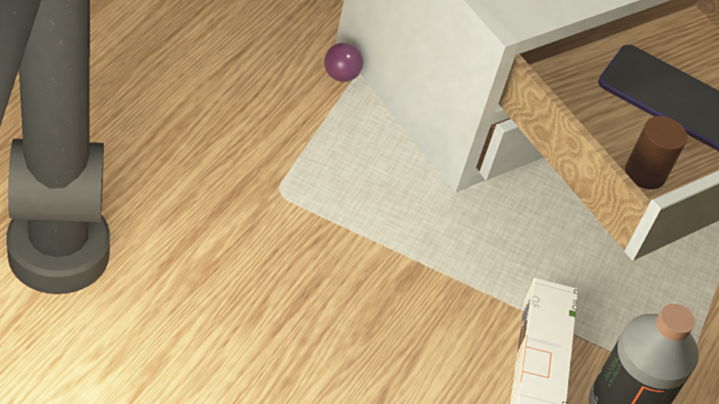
**Question:** Tell me the distance from the viewpoint to the phone @ (x=678, y=98). I need it in m. Return JSON.
**Answer:** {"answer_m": 1.32}

**Question:** How far does the cylinder @ (x=655, y=152) lie from the point of view of this shot, in m? Return JSON.
**Answer:** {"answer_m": 1.21}

**Question:** If I drew a straight line from the bottle @ (x=645, y=372) to the ball @ (x=343, y=62), how long would it be, in m? Return JSON.
**Answer:** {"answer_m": 0.48}

**Question:** Quick check: how far is the phone @ (x=678, y=98) from the cylinder @ (x=655, y=152), in m? Return JSON.
**Answer:** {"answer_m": 0.14}

**Question:** Is point (x=11, y=164) less than 0.69 m away from where the picture was taken? Return JSON.
**Answer:** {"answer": false}

**Question:** What is the distance between the camera and the ball @ (x=343, y=62), in m? Return JSON.
**Answer:** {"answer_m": 1.40}

**Question:** quick q: point (x=83, y=206) under 0.5 m from the cam? Return JSON.
**Answer:** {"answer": false}

**Question:** Could you work out the distance between point (x=94, y=55) and point (x=647, y=263), in m? Return JSON.
**Answer:** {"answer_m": 0.62}

